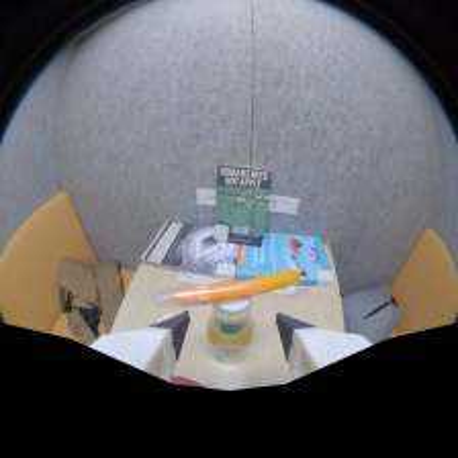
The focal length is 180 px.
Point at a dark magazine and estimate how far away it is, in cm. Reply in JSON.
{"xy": [189, 246], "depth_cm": 49.6}
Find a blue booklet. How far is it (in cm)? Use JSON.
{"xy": [291, 256], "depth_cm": 46.5}
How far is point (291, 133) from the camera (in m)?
0.38
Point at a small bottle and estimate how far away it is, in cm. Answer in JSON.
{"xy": [232, 332], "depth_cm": 17.9}
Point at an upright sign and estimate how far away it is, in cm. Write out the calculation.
Location: (244, 203)
Edge pixels: (240, 242), (245, 168)
Size in pixels = sqrt((245 - 240)^2 + (242 - 168)^2) = 74 px
True size: about 20.2 cm
Distance from the camera = focal length * true size / size in pixels = 180 * 20.2 / 74 = 49.1 cm
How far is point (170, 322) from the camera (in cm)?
10.2
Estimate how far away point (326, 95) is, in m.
0.29
